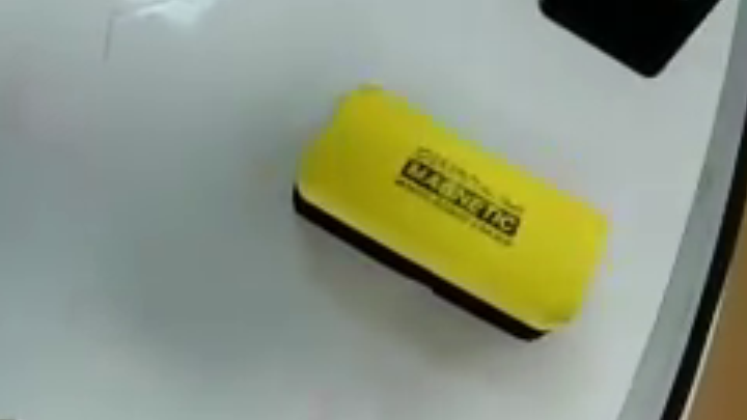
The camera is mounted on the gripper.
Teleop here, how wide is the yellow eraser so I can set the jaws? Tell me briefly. 5.2 cm wide.
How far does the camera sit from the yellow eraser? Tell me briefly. About 22.6 cm from the camera.
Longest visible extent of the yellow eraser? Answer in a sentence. My estimate is 10.9 cm.
